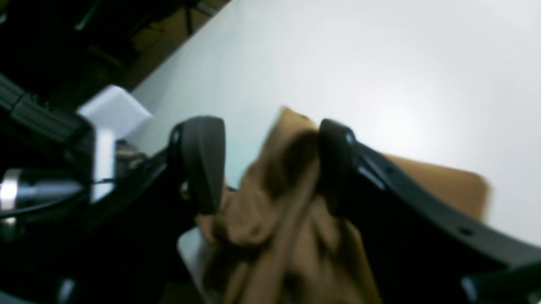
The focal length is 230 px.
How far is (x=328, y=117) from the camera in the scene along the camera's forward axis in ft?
0.854

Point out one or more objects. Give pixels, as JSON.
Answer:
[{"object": "t-shirt", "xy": [288, 236]}]

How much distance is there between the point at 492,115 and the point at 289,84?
0.681 feet

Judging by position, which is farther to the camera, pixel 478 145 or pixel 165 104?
pixel 165 104

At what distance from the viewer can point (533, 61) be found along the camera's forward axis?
0.662ft

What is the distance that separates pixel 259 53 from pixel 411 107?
232 millimetres

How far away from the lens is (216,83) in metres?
0.370

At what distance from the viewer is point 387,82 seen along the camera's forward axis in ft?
0.821

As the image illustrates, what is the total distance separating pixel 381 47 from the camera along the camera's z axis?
0.275m

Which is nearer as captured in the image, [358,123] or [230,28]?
[358,123]

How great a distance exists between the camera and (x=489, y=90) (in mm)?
206

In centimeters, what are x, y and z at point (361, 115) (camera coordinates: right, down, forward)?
(9.6, -3.9, 24.5)

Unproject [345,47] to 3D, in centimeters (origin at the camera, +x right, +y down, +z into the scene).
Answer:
(9.6, -13.4, 29.7)

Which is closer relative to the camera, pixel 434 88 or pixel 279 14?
pixel 434 88

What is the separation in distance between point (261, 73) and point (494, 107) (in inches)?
10.33

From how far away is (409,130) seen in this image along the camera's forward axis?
218mm

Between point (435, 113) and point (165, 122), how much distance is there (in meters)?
0.364

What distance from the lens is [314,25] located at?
13.38 inches
